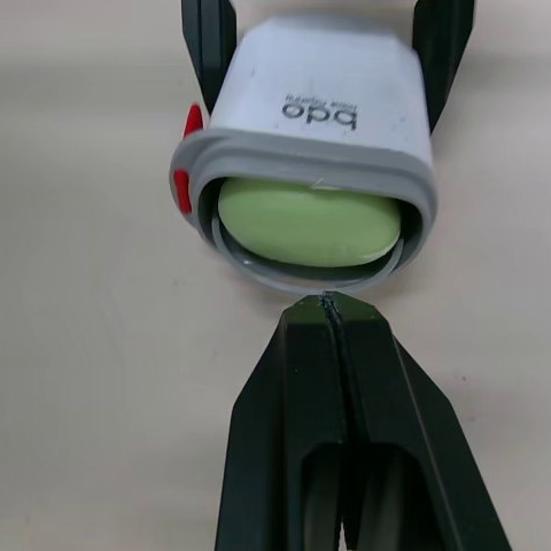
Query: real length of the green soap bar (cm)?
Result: roughly 4.8 centimeters
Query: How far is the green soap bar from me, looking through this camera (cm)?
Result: roughly 11.8 centimeters
